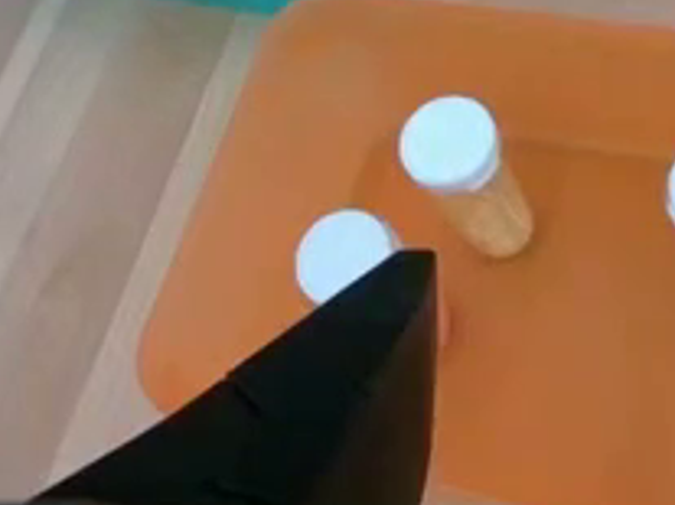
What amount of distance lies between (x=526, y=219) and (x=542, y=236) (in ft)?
0.041

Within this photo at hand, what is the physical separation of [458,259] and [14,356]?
0.160 metres

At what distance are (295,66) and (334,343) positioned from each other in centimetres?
24.3

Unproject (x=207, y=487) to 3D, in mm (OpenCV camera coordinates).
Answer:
(-7, 13, 65)

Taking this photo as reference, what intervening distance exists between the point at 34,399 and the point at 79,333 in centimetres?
2.5

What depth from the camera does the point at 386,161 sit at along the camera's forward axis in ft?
1.189

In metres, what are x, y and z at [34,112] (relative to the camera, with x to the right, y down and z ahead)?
(-0.116, -0.056, 0.430)

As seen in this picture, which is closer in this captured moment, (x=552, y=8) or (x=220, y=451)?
(x=220, y=451)

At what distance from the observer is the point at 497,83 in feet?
1.045

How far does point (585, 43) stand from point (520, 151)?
65 mm

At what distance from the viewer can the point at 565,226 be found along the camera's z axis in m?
0.329

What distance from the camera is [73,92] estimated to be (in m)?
0.427

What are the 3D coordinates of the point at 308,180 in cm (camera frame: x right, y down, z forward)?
(-0.9, -2.4, 35.1)

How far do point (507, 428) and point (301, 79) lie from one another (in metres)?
0.121

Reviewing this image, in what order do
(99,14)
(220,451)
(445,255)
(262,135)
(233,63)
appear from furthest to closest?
1. (99,14)
2. (233,63)
3. (445,255)
4. (262,135)
5. (220,451)

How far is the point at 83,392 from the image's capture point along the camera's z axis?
37.5 cm

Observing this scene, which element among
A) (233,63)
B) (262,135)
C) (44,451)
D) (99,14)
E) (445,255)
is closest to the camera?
(262,135)

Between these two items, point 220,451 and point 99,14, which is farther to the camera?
point 99,14

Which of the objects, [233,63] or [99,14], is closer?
[233,63]

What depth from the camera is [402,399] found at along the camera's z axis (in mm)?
92

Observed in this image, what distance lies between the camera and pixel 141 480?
66 mm

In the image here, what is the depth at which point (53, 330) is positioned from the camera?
38.9 cm

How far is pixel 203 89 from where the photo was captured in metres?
0.404
